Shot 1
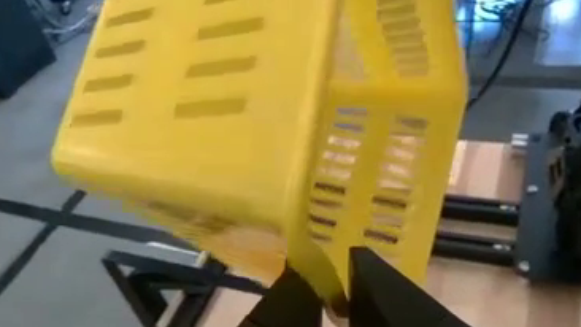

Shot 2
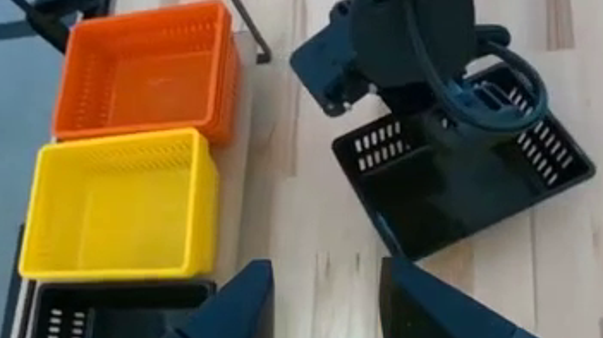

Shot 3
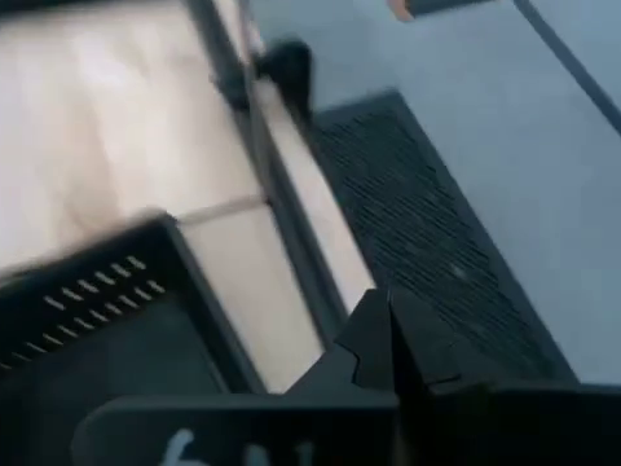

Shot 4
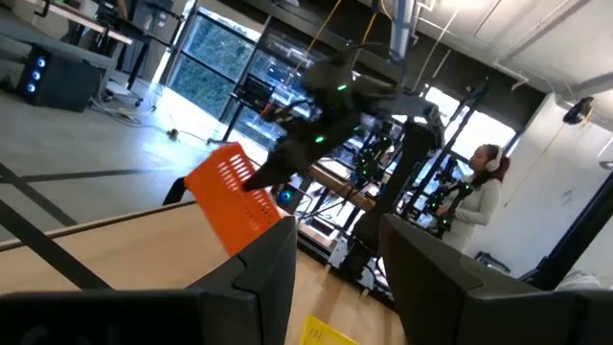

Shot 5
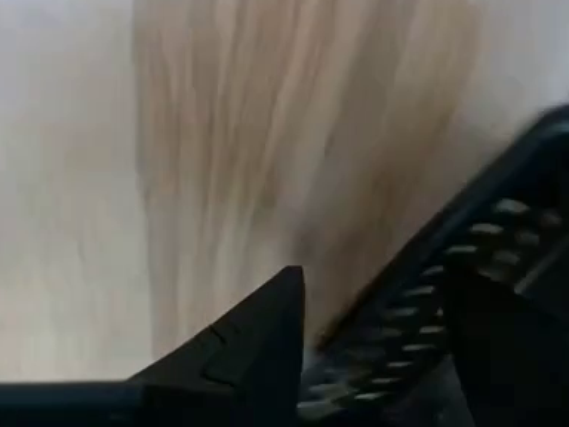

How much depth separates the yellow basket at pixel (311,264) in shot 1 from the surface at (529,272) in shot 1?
Approx. 15.8 inches.
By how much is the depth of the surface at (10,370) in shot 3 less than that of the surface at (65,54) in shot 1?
133.8 inches.
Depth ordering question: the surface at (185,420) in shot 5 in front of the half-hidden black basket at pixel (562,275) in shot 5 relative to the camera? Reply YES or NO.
YES.
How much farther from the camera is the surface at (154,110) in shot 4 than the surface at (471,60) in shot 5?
175.6 inches.
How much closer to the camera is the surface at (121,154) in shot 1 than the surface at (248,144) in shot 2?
17.4 inches.
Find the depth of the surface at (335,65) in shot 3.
Approx. 61.5 inches.
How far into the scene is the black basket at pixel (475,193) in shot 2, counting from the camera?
Approx. 18.4 inches.
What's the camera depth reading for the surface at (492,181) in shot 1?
Approx. 23.9 inches.
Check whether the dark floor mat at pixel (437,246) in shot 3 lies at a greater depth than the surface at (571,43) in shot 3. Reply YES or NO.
NO.
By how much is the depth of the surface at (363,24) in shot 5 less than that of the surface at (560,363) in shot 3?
16.9 inches.
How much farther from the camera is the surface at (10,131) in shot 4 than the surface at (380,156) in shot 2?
67.5 inches.
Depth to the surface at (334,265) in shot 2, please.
Approx. 19.1 inches.
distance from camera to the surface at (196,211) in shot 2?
Approx. 16.2 inches.
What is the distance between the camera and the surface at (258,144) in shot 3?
Approx. 11.3 inches.
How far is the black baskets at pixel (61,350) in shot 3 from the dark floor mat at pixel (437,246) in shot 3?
Approx. 18.7 inches.
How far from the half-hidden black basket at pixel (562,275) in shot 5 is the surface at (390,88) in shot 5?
Approx. 2.4 inches.
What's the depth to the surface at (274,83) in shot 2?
Approx. 22.3 inches.
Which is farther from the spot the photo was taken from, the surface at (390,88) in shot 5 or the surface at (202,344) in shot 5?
The surface at (390,88) in shot 5.
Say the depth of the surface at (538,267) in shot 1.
Approx. 19.3 inches.
